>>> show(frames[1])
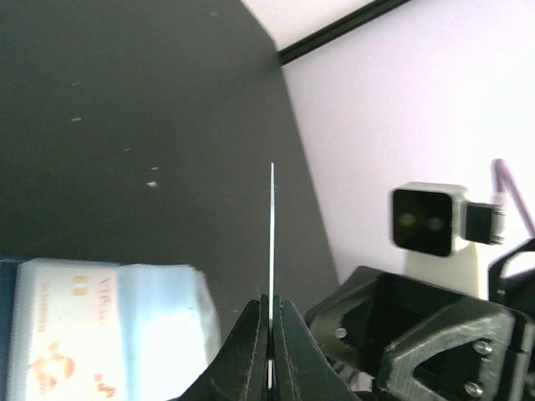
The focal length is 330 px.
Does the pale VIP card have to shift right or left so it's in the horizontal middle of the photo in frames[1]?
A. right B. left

A.

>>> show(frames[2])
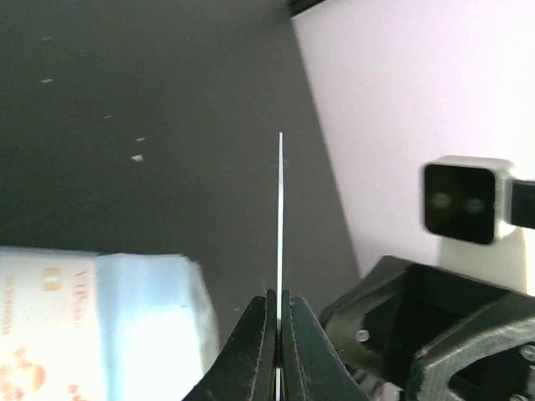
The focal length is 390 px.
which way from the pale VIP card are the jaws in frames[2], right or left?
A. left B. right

B.

